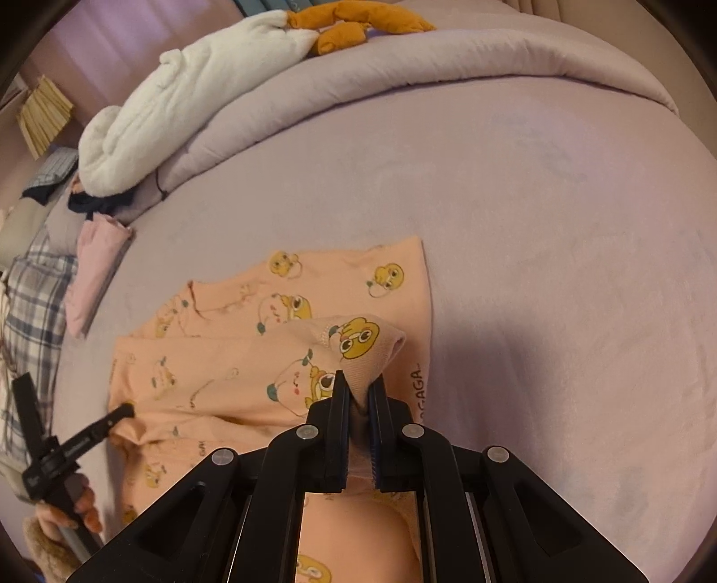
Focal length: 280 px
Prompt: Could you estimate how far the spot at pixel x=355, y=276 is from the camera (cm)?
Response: In camera coordinates, the spot at pixel x=355, y=276 has a depth of 18.5 centimetres.

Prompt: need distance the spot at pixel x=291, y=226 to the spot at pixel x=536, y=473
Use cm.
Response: Taking depth into account, the spot at pixel x=291, y=226 and the spot at pixel x=536, y=473 are 26.7 centimetres apart.

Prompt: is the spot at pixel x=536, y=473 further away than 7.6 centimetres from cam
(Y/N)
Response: Y

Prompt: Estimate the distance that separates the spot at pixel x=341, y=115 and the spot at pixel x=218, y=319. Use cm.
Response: The distance from the spot at pixel x=341, y=115 to the spot at pixel x=218, y=319 is 31.3 centimetres.

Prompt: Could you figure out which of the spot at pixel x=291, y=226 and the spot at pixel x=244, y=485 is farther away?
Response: Comparing the spot at pixel x=244, y=485 and the spot at pixel x=291, y=226, the more distant object is the spot at pixel x=291, y=226.

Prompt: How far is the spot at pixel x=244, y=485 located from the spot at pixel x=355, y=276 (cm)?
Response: Measured in 3D, the distance from the spot at pixel x=244, y=485 to the spot at pixel x=355, y=276 is 14.4 centimetres.

